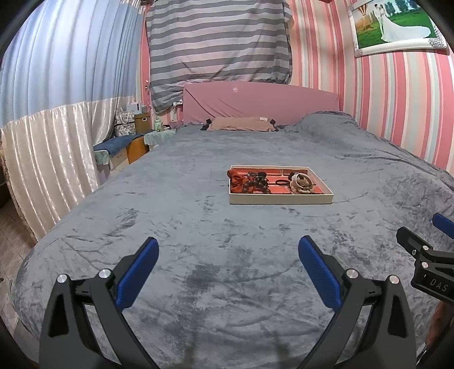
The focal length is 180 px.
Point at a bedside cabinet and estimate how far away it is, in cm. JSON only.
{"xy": [124, 148], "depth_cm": 171.4}
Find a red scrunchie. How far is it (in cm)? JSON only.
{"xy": [236, 179], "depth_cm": 54.9}
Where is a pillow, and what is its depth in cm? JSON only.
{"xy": [241, 123], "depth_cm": 174.5}
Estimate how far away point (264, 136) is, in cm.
137.6
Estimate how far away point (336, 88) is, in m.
1.74
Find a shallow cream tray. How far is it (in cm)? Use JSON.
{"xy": [280, 199], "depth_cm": 48.5}
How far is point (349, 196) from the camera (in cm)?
51.9
